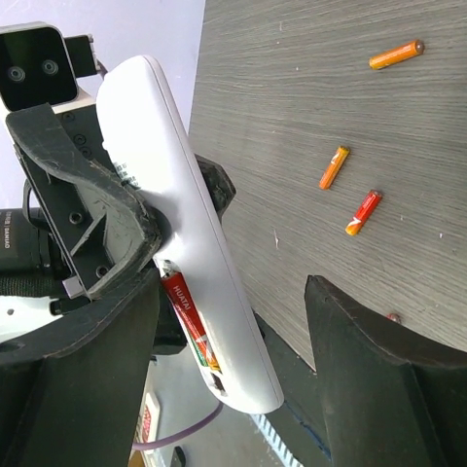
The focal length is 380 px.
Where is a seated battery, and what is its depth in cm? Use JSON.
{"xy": [187, 316], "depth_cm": 14.4}
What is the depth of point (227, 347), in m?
0.14
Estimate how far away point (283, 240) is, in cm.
42.0
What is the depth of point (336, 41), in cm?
35.0
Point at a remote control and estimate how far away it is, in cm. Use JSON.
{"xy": [142, 122], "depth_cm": 12.4}
